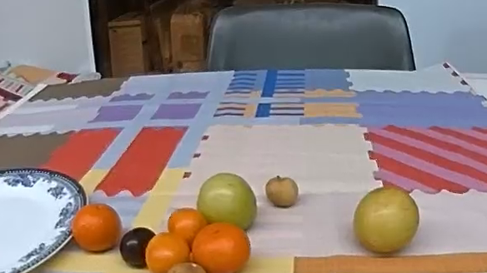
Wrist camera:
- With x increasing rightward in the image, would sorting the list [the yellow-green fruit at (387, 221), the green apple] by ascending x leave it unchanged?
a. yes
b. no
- b
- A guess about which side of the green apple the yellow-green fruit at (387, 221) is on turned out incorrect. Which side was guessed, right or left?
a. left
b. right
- a
